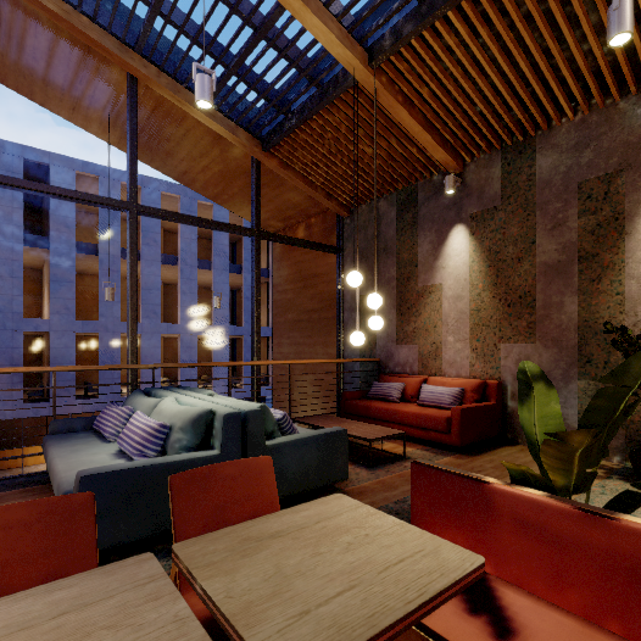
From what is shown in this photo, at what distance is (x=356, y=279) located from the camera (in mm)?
4675

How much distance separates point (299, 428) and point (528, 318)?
3.42 m

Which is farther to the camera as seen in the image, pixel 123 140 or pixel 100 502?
pixel 123 140

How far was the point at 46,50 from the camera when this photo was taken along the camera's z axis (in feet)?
21.6

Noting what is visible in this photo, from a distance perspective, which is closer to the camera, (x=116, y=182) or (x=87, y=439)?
(x=87, y=439)

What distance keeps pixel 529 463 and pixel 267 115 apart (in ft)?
22.2

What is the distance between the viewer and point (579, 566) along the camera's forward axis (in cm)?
120

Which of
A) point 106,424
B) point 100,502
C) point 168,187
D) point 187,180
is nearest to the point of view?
point 100,502

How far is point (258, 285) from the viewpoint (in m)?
7.14

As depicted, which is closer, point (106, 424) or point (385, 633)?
point (385, 633)

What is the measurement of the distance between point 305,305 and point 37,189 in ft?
17.7

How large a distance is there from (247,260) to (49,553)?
83.6ft

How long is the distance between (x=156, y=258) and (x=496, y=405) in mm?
21411

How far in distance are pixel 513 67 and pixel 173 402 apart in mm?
5291

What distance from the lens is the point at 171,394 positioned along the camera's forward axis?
4.06m

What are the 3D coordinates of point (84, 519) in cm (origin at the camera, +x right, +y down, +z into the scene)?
(-78, 67, 131)

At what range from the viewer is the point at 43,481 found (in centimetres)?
399

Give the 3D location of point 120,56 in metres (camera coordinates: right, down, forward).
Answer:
(-2.75, -3.62, 5.87)

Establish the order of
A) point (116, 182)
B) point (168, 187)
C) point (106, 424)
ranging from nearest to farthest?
point (106, 424), point (116, 182), point (168, 187)

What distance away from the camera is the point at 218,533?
1191mm

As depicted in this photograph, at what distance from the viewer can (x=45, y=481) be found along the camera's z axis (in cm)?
399

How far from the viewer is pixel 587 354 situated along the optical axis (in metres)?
4.54

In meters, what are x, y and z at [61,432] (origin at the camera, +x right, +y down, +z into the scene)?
(-2.67, 1.17, 4.15)
